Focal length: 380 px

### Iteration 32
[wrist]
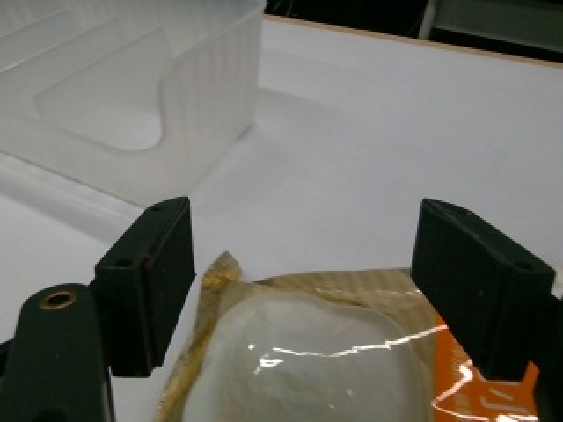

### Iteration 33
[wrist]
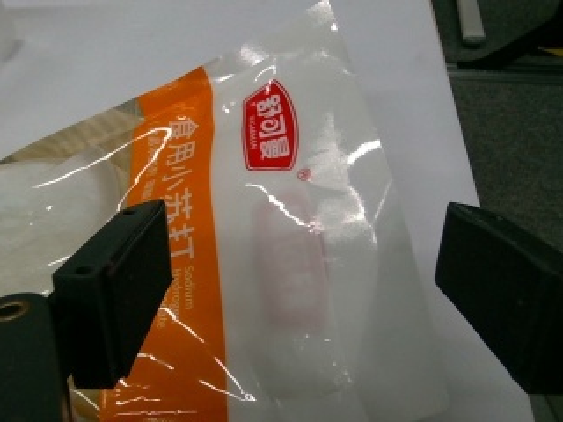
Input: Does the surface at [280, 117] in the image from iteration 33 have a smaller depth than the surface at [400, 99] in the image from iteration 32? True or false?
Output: true
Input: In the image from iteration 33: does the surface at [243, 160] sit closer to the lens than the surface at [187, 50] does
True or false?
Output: true

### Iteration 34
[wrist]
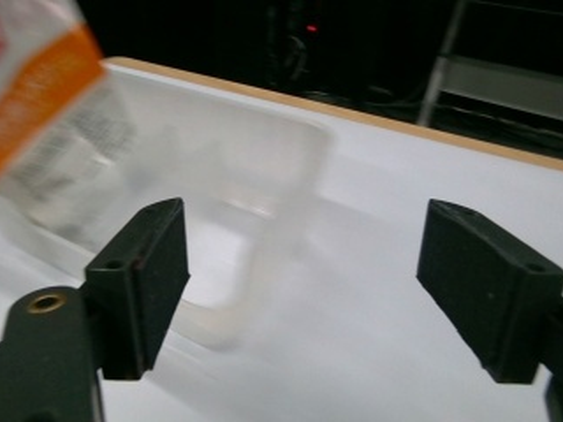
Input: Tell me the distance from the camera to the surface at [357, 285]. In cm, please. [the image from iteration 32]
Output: 17.5 cm
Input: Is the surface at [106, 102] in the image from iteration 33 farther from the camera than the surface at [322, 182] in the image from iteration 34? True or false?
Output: false
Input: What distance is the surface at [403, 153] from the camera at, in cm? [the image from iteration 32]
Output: 28.4 cm
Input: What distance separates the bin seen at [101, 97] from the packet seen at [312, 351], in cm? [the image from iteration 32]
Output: 22.5 cm
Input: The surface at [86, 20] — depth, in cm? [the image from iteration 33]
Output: 30.1 cm
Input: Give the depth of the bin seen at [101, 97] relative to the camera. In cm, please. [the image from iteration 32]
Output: 26.4 cm
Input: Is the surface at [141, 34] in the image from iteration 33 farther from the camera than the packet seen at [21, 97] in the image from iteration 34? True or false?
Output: true
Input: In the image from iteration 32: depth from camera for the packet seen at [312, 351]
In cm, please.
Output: 14.7 cm
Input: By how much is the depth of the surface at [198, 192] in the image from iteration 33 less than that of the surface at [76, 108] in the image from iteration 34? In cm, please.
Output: 12.3 cm
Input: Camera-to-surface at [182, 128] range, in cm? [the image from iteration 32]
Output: 21.0 cm
